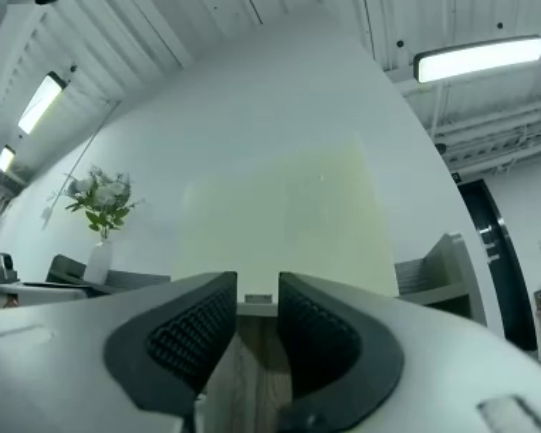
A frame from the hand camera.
nearer of the point at (398, 321) and the point at (85, 104) - the point at (398, 321)
lens-to-point at (77, 127) distance - 185.3 cm
front-most of the point at (394, 118), the point at (183, 131) - the point at (394, 118)
camera range to the point at (118, 4) - 86.1 cm
depth reading for the point at (152, 166) - 72.8 cm
